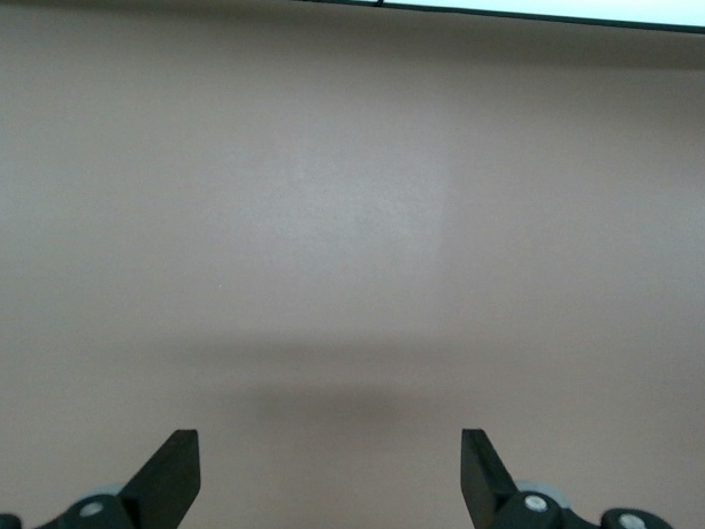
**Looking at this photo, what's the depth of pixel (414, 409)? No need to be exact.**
564 millimeters.

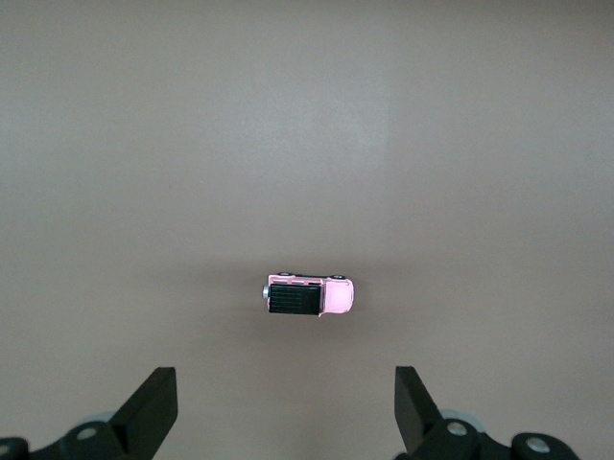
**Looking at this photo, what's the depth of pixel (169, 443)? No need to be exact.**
595 millimeters.

